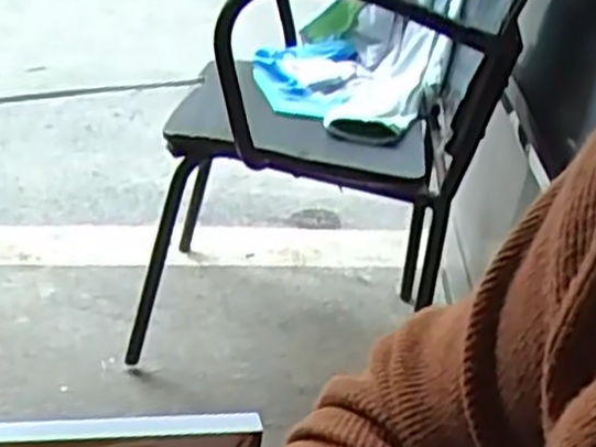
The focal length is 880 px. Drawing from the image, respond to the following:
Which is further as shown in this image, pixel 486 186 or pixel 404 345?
pixel 486 186

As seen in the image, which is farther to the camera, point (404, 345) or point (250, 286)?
point (250, 286)

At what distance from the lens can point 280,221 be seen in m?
2.001

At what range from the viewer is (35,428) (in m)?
0.429

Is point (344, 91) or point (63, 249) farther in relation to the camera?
point (63, 249)

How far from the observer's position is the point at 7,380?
1418mm

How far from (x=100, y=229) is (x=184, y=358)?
44.4 centimetres

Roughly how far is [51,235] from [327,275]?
58.4 cm

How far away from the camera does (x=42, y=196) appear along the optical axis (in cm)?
196.9

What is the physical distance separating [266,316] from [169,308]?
18.4 centimetres

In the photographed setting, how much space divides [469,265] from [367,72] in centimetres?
40.4

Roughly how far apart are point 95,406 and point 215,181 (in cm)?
76.1

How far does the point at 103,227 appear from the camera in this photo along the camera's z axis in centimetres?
185.8

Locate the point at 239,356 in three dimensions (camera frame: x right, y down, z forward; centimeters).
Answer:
(-10.5, 23.8, 158.0)

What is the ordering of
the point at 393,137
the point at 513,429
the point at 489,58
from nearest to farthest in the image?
the point at 513,429 → the point at 489,58 → the point at 393,137

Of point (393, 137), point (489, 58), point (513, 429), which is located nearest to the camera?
point (513, 429)

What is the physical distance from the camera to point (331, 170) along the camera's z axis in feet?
4.115

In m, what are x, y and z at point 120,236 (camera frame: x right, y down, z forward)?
(-0.376, 0.027, 1.841)

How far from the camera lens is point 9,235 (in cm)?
177.5

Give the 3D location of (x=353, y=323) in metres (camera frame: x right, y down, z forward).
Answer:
(0.102, 0.188, 1.681)

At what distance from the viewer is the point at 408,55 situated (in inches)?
61.34

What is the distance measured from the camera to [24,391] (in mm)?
1405

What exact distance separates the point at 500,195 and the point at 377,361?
136.5 centimetres
